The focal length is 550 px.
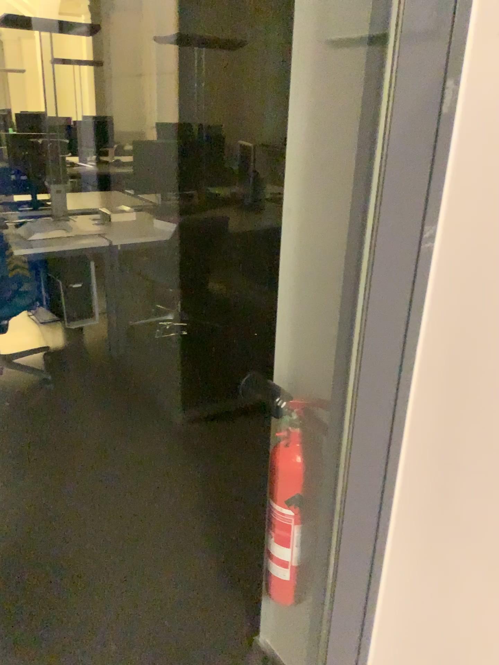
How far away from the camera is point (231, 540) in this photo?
6.66 feet

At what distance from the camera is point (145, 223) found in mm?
3963

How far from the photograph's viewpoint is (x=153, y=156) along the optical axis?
3.86 metres

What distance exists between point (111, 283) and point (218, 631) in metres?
2.14

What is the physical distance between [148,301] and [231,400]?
1.23 m

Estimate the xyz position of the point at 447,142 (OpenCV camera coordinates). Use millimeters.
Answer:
(280, -257, 781)

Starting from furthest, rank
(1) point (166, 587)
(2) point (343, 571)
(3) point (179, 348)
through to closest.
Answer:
(3) point (179, 348) → (1) point (166, 587) → (2) point (343, 571)

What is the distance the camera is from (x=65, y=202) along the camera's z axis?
159 inches

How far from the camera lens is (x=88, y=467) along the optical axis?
95.1 inches

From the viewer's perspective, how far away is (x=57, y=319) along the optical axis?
3.47m

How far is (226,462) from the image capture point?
249 centimetres

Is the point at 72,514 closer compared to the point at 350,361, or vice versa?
the point at 350,361

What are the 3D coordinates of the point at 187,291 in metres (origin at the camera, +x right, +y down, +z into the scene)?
(-0.40, -0.22, 3.58)

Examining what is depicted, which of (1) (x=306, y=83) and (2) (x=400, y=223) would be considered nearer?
(2) (x=400, y=223)

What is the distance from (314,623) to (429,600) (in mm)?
249

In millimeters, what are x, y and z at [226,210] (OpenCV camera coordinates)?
(-176, -907, 4375)

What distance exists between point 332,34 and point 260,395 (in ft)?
7.65

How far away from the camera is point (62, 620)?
5.54ft

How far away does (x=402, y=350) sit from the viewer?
890 mm

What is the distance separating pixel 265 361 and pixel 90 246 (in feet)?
4.16

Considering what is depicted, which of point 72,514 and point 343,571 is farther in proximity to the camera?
point 72,514

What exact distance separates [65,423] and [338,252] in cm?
214

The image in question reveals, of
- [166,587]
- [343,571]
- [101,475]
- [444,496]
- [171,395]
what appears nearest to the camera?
[444,496]
